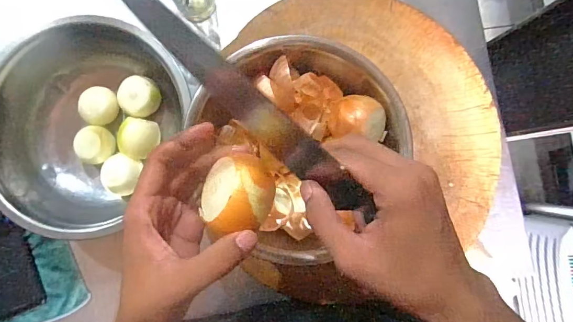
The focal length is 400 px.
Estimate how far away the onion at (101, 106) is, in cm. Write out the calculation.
Opposite edges: (77, 107), (119, 107)
True size ≈ 6.3 cm
Apparent size = 119 − 77 = 42 px
Distance from the camera = focal length × true size / apparent size = 400 × 6.3 / 42 = 60.0 cm
